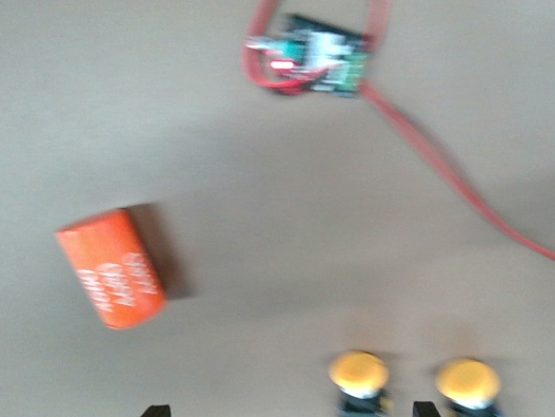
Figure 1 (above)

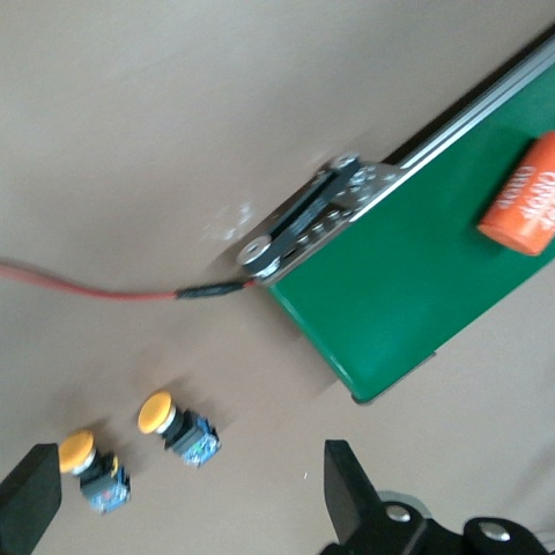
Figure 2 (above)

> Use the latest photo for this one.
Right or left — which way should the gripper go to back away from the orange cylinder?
left
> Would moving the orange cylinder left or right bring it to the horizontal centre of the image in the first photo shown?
right
